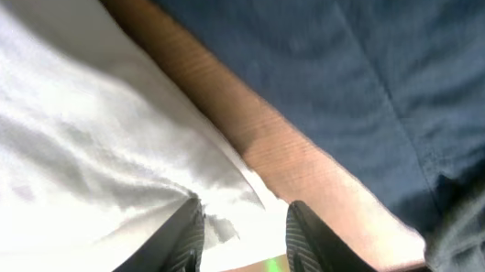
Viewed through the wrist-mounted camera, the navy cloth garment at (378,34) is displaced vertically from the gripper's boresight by 6cm up.
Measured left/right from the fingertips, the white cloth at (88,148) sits 4cm to the left.
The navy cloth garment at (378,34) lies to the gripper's right.
